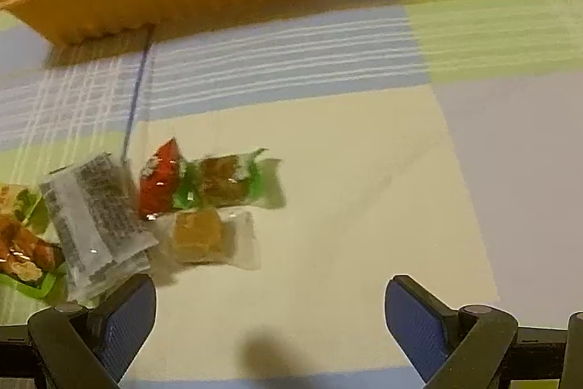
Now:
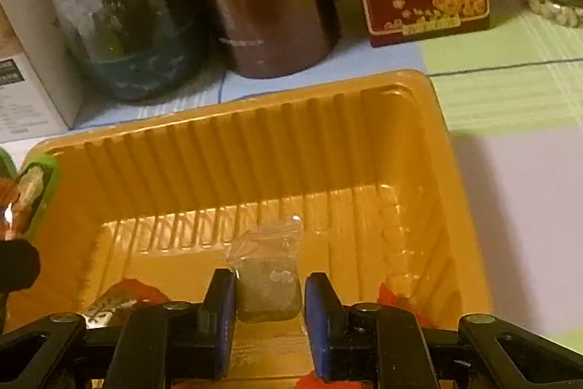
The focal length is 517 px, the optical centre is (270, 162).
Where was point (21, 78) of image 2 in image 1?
out of view
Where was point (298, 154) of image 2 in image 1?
out of view
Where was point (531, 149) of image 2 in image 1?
out of view
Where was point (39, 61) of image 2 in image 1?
out of view
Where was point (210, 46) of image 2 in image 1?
out of view
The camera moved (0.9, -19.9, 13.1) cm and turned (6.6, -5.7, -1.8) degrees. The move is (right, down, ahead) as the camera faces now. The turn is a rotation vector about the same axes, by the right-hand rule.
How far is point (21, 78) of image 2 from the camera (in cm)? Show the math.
Match in image 1: out of view, so can't triangulate
Depth by eye ≈ 40.2 cm
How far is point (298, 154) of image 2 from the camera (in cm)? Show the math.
Match in image 1: out of view, so can't triangulate
Depth by eye ≈ 31.1 cm
